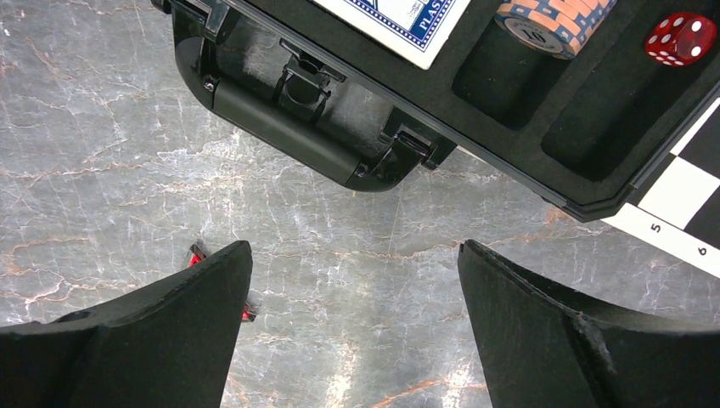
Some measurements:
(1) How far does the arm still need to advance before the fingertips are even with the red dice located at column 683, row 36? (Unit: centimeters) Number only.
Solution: 8
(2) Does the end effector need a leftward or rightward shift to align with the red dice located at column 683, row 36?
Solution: right
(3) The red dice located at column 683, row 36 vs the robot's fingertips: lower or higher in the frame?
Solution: higher
